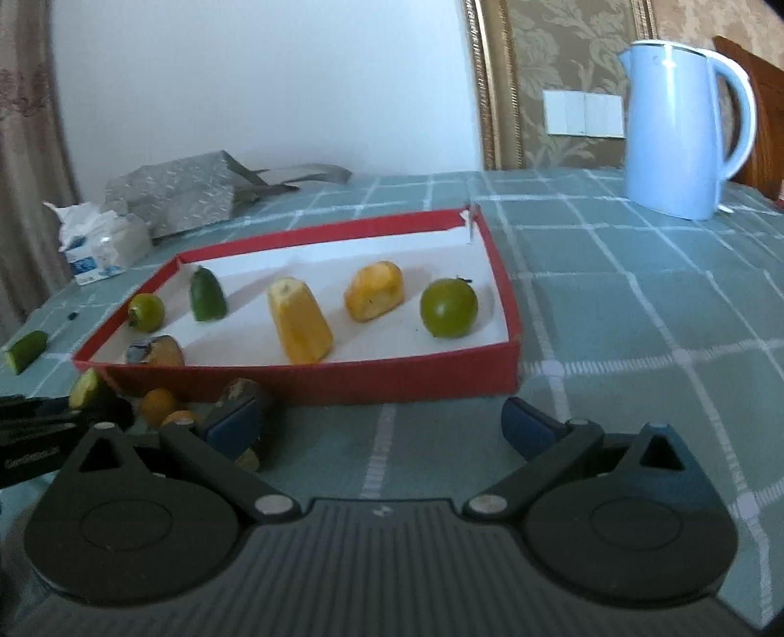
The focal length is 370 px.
In the real world, how wide is the green round fruit located at (447, 304) in m?
0.034
Which is farther out, the green round fruit located at (447, 304) or the light blue kettle located at (679, 169)?
light blue kettle
